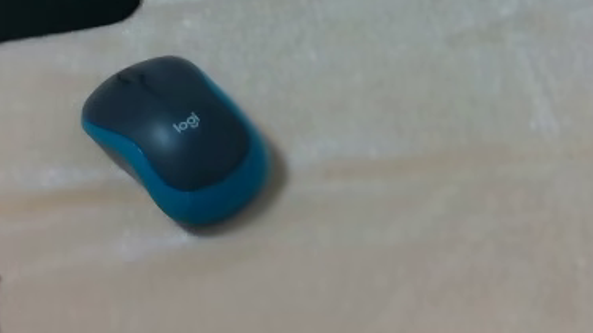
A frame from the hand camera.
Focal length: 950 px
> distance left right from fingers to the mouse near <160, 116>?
My estimate is 71 millimetres left.
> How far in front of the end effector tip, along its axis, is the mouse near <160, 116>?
261 millimetres more.
